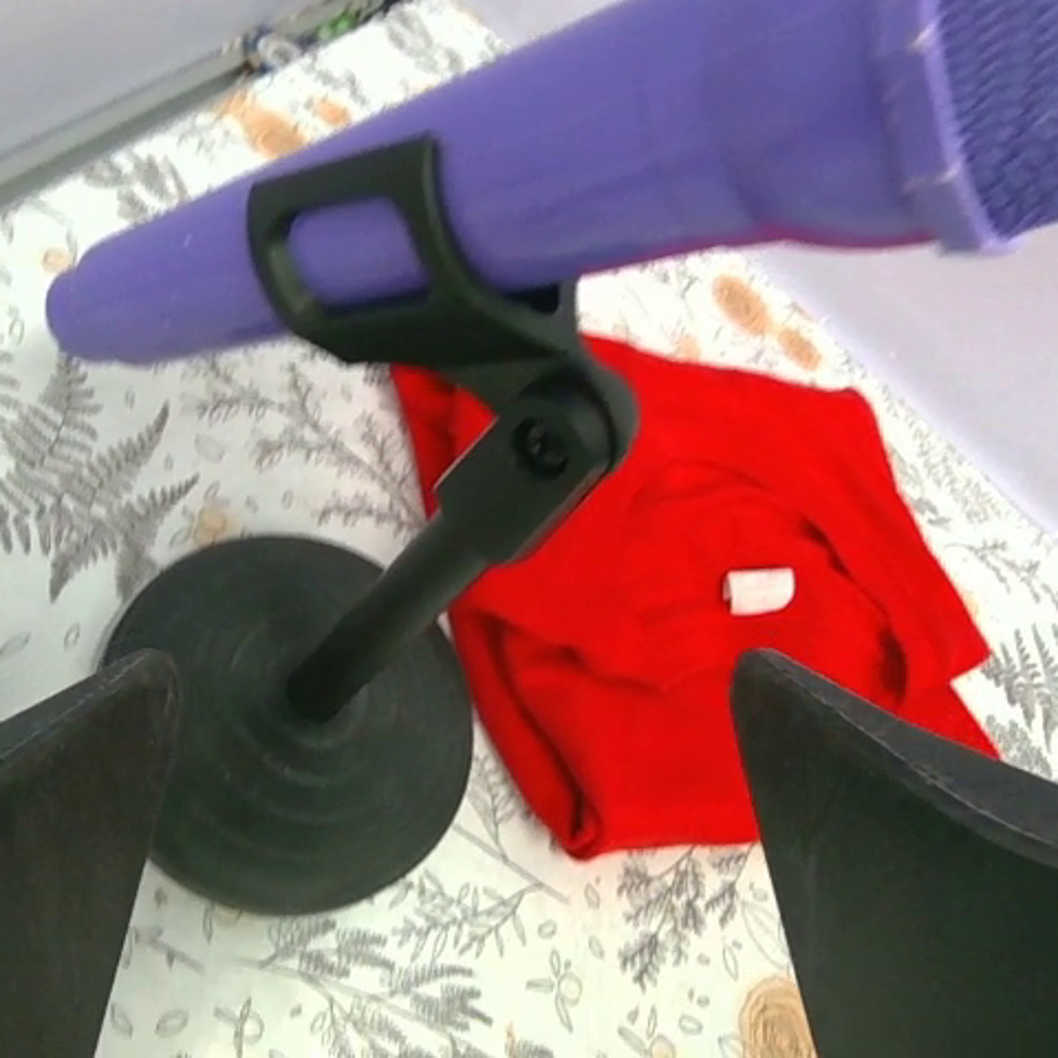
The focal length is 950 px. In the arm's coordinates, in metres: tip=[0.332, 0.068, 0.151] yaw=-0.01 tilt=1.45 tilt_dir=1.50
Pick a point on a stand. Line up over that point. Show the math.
Stand: pixel (322, 726)
Spot straight below the gripper: (236, 842)
Error right in the image ≈ 0.018 m
Error up in the image ≈ 0.033 m
Image right, in the arm's axes = (cos(yaw), sin(yaw)) = (cos(-0.01), sin(-0.01)) = (1.000, -0.010)
Image up, in the arm's axes = (-sin(yaw), cos(yaw)) = (0.010, 1.000)
Move = error right × image right + error up × image up = 0.018 × (1.000, -0.010) + 0.033 × (0.010, 1.000) = (0.018, 0.033) m
New position = tip + move = (0.332, 0.068) + (0.018, 0.033) = (0.350, 0.101) m
Length of the move = √(0.018² + 0.033²) = 0.038 m
Lined up already (within 0.02 m)? 0.038 ≥ 0.02, so no
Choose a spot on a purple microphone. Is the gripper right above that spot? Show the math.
Purple microphone: pixel (706, 122)
Spot straight below the gripper: (236, 842)
Error right in the image ≈ -0.007 m, after correcting for the viewing angle (in raw pixels, the point is right of the landing spot)
Error up in the image ≈ 0.036 m
Image right, in the arm's axes = (cos(yaw), sin(yaw)) = (cos(-0.01), sin(-0.01)) = (1.000, -0.010)
Image up, in the arm's axes = (-sin(yaw), cos(yaw)) = (0.010, 1.000)
Move = error right × image right + error up × image up = -0.007 × (1.000, -0.010) + 0.036 × (0.010, 1.000) = (-0.007, 0.036) m
New position = tip + move = (0.332, 0.068) + (-0.007, 0.036) = (0.325, 0.104) m
Length of the move = √((-0.007)² + 0.036²) = 0.037 m
Lined up (within 0.02 m)? 0.037 ≥ 0.02, so no
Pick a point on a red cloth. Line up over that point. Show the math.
Red cloth: pixel (602, 640)
Spot straight below the gripper: (236, 842)
Error right in the image ≈ 0.110 m
Error up in the image ≈ 0.078 m
Image right, in the arm's axes = (cos(yaw), sin(yaw)) = (cos(-0.01), sin(-0.01)) = (1.000, -0.010)
Image up, in the arm's axes = (-sin(yaw), cos(yaw)) = (0.010, 1.000)
Move = error right × image right + error up × image up = 0.110 × (1.000, -0.010) + 0.078 × (0.010, 1.000) = (0.111, 0.077) m
New position = tip + move = (0.332, 0.068) + (0.111, 0.077) = (0.443, 0.145) m
Length of the move = √(0.111² + 0.077²) = 0.135 m
Lined up already (within 0.02 m)? 0.135 ≥ 0.02, so no
